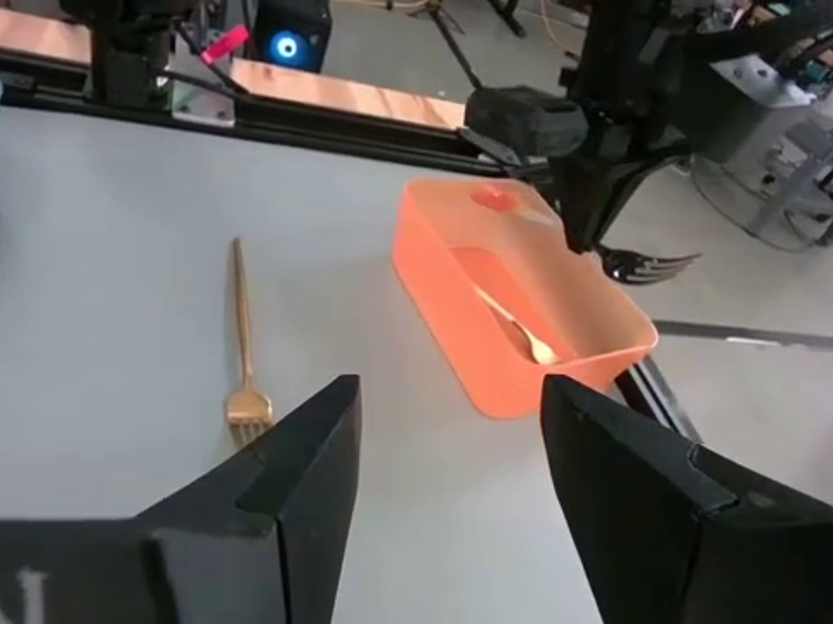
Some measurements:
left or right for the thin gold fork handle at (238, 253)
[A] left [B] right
A
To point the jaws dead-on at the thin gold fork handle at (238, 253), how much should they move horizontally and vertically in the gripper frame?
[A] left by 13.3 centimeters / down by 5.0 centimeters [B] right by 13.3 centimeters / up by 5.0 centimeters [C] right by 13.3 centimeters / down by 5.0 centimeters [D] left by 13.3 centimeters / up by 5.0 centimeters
A
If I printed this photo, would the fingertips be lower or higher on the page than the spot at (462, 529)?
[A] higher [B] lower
A
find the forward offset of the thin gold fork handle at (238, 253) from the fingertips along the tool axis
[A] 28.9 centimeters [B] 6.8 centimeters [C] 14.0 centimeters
A
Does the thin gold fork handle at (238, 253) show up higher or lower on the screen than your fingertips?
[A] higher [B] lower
A
